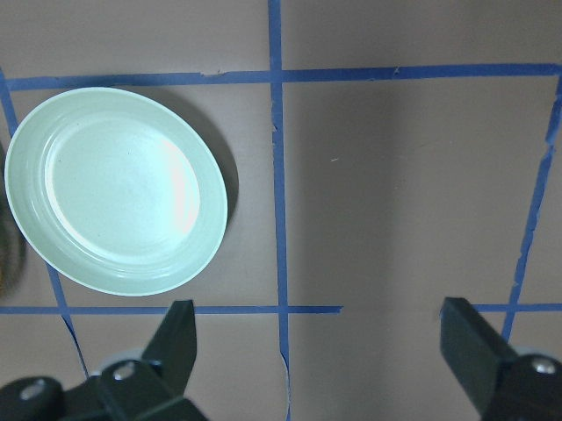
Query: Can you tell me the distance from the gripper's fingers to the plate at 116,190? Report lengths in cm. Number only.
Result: 28.4
